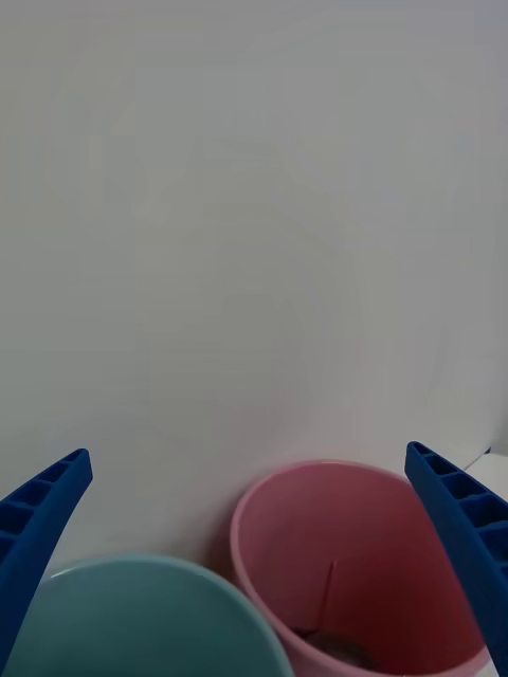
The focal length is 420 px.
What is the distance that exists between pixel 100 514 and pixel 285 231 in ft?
0.643

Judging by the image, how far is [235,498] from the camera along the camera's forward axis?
0.990 ft

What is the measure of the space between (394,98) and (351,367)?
0.669ft

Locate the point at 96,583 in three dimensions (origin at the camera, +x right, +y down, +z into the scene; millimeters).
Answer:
(-86, 134, 227)

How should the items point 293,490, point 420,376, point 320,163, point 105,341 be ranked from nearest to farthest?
point 105,341, point 320,163, point 293,490, point 420,376

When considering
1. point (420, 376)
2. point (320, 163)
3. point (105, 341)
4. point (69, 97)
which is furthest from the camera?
point (420, 376)

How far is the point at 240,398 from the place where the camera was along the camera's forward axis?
274 millimetres

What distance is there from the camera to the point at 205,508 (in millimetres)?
282

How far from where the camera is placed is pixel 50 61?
0.506ft

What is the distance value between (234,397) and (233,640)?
13.2 cm

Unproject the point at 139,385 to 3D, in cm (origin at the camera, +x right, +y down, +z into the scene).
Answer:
(-6.0, 2.4, 21.9)

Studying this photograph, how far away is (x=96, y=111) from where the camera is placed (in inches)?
6.67

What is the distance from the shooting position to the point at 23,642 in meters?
0.208

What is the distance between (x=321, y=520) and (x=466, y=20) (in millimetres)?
414

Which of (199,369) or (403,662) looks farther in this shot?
(403,662)

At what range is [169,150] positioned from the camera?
195mm

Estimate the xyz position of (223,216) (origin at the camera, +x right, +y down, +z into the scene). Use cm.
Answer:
(-1.5, -6.7, 22.4)

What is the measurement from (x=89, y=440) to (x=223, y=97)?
7.26 inches

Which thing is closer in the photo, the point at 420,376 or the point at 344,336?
the point at 344,336

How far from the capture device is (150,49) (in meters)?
0.176

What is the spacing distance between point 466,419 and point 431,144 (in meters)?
0.406

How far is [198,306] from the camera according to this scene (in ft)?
0.752

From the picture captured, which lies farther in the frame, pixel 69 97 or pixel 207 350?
pixel 207 350
